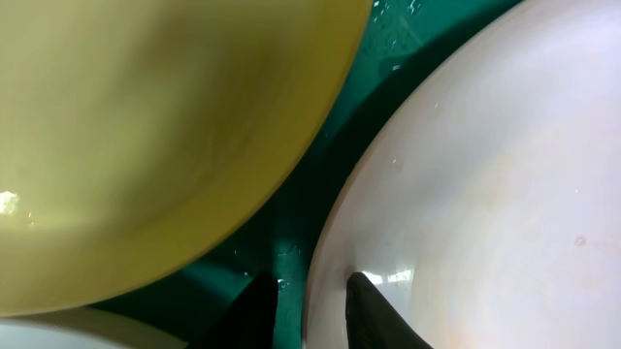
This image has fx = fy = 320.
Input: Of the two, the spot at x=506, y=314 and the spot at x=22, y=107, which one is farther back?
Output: spot at x=506, y=314
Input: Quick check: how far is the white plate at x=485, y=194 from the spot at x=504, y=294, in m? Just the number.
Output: 0.039
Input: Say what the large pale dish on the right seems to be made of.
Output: It seems to be made of smooth, glossy plastic or ceramic.
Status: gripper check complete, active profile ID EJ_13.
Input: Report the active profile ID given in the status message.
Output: The active profile ID is EJ_13.
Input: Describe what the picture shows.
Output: A close-up view shows a yellowish dish and pale whitish dishes on a dark teal surface, with two dark gripper fingertips at the bottom edge.
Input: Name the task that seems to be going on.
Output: Possibly picking up dishes
